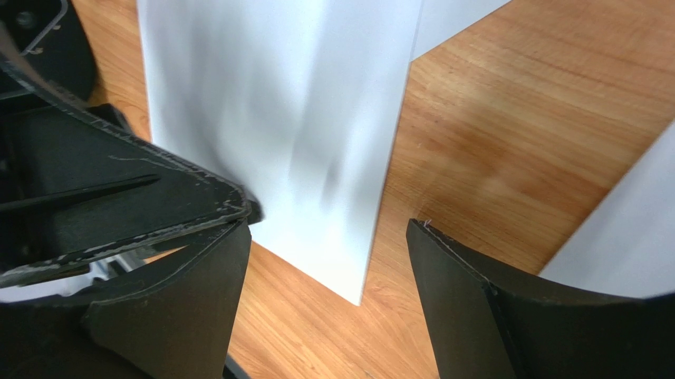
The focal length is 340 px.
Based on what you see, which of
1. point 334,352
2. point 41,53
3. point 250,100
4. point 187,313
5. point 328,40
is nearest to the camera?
point 187,313

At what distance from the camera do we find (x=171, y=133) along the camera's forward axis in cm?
25.5

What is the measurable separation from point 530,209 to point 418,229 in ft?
0.138

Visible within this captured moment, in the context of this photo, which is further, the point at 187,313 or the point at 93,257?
the point at 93,257

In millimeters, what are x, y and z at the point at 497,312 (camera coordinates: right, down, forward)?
(36, 27, 74)

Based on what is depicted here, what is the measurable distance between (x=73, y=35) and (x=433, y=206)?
336 millimetres

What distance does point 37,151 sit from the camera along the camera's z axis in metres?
0.122

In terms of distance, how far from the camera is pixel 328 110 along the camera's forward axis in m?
0.160

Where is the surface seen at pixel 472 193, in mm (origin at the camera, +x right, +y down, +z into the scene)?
(54, 2, 130)

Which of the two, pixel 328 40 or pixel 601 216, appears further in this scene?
pixel 328 40

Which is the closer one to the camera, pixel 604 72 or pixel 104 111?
pixel 604 72

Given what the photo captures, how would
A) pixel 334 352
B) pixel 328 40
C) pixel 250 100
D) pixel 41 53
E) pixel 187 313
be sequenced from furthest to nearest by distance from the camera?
pixel 41 53, pixel 334 352, pixel 250 100, pixel 328 40, pixel 187 313

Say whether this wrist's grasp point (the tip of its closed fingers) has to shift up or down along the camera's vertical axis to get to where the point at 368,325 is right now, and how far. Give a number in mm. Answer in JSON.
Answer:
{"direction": "down", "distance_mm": 58}

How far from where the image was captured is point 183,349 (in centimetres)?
8.5

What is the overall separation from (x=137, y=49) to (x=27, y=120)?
6.01 inches

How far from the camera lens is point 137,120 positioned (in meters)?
0.283

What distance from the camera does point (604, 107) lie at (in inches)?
3.90

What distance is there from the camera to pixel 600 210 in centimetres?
10.7

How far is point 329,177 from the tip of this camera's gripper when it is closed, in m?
0.032

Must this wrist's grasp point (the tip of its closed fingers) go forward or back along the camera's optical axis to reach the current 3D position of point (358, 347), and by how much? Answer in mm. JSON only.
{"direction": "forward", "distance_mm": 47}

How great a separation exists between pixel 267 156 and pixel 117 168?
8.2cm

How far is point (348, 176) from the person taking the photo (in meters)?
0.164

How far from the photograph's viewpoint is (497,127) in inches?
4.67

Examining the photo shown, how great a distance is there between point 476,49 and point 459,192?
5.2cm

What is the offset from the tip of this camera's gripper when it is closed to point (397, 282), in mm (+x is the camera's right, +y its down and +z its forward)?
(32, 29, 16)

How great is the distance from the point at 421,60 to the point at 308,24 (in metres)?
0.057

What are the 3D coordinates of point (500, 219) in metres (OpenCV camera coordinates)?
(0.063, 0.012, 0.127)
